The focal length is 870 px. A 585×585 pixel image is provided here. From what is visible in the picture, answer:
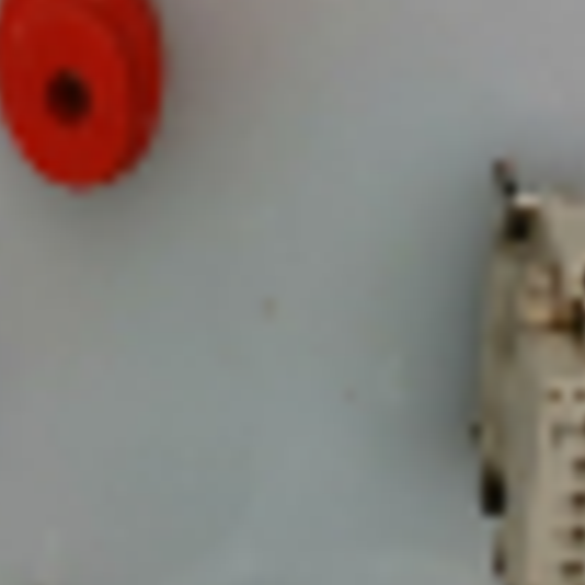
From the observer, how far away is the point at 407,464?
326mm

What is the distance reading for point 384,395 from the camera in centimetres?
31.4

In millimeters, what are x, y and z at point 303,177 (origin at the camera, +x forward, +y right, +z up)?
(283, 4, 38)

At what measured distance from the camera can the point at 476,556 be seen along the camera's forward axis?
1.096 feet

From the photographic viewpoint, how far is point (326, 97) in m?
0.273

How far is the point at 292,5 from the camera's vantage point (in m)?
0.263

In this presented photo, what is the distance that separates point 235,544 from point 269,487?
31 millimetres

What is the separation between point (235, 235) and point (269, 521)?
4.64 inches

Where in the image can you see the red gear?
(74, 63)

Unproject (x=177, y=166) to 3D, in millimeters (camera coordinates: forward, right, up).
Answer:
(285, -38, 42)

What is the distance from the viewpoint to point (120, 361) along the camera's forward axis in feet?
1.040

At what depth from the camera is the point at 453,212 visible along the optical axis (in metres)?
0.285

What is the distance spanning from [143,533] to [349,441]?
94mm

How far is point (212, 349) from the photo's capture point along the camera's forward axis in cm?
31.0

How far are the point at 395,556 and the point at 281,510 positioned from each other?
50mm
